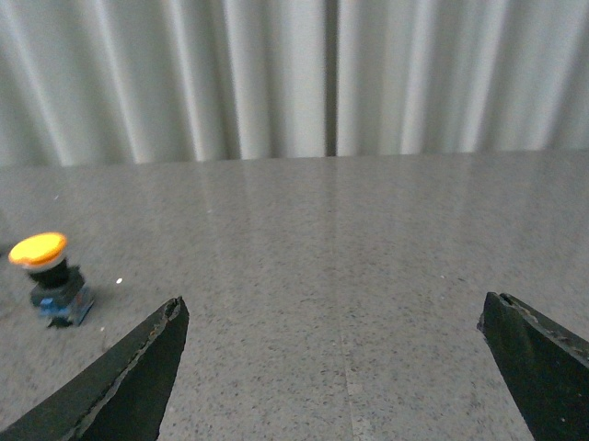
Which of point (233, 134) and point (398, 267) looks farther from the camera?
point (233, 134)

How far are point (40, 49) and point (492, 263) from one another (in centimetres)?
70.9

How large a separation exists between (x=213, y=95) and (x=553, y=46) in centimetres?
56.6

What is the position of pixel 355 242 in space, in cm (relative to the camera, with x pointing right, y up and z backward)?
(6.9, -2.0, -41.8)

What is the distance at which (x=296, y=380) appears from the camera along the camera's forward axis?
0.870ft

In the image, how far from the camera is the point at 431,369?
27.0 cm

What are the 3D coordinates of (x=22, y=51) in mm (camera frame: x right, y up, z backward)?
(-426, 272, -569)

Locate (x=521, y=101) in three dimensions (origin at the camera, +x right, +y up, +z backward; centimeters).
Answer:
(40.0, 21.9, -64.2)

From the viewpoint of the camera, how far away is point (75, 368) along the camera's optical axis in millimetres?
277

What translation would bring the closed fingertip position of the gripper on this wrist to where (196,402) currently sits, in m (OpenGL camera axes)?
(-0.076, -0.101, -0.151)

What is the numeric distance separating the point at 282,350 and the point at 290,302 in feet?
0.18

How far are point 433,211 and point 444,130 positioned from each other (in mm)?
262

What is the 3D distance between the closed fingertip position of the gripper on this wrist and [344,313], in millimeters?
231

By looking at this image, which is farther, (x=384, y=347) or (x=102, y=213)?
(x=102, y=213)

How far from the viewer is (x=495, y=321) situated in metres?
0.10

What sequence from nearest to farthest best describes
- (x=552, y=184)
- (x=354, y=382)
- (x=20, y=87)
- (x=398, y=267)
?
(x=354, y=382) < (x=398, y=267) < (x=552, y=184) < (x=20, y=87)

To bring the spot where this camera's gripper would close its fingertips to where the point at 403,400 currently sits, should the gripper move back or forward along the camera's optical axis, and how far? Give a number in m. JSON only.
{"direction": "forward", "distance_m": 0.150}

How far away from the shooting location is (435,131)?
0.66 metres

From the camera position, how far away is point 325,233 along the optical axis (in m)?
0.43

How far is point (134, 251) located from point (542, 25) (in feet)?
2.27

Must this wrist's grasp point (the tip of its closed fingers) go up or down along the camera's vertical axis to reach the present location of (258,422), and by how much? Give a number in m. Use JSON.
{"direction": "down", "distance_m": 0.107}

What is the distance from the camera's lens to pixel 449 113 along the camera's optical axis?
25.66 inches

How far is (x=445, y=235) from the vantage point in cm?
42.5

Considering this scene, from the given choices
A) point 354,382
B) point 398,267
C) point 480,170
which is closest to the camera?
point 354,382

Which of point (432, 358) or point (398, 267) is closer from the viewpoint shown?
point (432, 358)

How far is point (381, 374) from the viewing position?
0.880ft

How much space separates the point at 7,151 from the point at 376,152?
67.9cm
